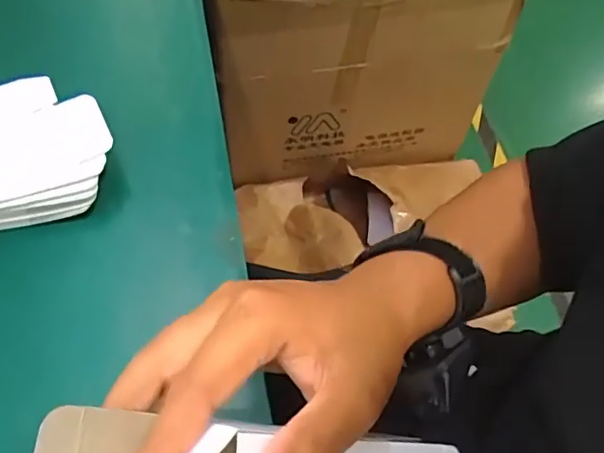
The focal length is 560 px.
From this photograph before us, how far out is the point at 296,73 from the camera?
99.9 cm

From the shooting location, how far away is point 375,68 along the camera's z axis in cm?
103.8

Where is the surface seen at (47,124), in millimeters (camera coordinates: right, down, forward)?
(-207, -83, 444)

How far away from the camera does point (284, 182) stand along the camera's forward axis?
1.255 m

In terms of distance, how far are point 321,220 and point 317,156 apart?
175 mm

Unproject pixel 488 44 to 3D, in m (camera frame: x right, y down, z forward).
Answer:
(0.343, -0.335, 1.088)

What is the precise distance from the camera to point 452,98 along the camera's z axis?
1194mm

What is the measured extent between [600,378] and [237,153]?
0.965 meters

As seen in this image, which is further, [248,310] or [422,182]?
[422,182]

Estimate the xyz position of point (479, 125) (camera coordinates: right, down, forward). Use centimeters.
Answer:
(45.1, -25.7, 150.0)

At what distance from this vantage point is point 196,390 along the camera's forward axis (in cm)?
20.5

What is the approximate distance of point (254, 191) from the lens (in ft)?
4.035

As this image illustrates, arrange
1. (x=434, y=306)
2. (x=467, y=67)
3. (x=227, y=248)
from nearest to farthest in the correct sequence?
(x=434, y=306) < (x=227, y=248) < (x=467, y=67)

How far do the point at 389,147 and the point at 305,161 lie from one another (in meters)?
0.185

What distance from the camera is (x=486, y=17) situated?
1016mm

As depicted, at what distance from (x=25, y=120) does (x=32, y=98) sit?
2.2cm

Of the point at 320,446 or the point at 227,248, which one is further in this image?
the point at 227,248

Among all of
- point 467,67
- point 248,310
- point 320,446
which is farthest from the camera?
point 467,67

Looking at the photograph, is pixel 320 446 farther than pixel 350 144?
No

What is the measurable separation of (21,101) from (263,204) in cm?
78.1

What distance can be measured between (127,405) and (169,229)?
0.254 m

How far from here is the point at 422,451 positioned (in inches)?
10.61

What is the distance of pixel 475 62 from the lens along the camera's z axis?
3.675 ft
